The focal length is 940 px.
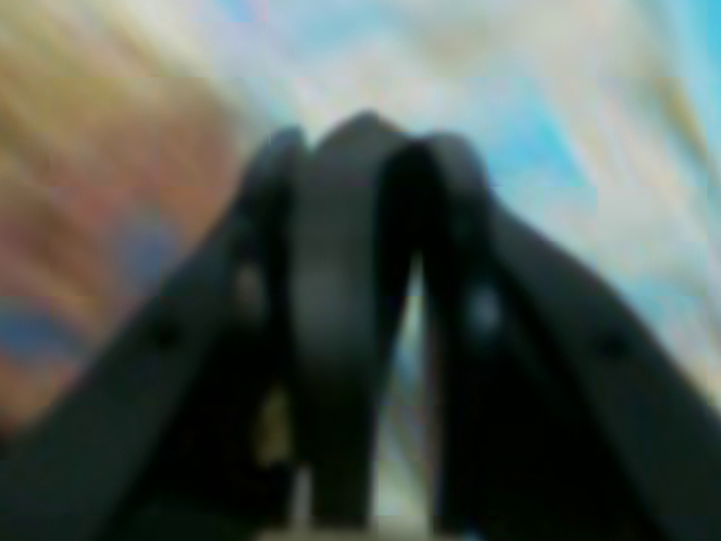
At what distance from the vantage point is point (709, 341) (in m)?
0.208

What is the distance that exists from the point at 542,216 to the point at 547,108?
23mm

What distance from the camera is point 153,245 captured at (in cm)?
20.1

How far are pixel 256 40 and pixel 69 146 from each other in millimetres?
45

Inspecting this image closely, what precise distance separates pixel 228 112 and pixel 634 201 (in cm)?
8.9

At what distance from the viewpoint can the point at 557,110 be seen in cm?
19.8

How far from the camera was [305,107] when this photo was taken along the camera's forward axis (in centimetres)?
19.7

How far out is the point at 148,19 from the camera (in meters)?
0.193

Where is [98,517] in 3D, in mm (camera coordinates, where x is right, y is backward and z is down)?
(-18, -64, 17)

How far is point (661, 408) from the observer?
0.244ft

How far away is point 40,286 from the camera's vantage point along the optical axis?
202 mm

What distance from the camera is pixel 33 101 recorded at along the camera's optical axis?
196mm

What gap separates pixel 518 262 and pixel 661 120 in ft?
0.399

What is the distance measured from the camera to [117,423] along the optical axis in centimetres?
7.4

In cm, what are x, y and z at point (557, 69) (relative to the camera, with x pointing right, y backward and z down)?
(4.2, -19.6, -4.2)

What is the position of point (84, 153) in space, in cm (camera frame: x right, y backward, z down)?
(-5.8, -19.8, -2.5)
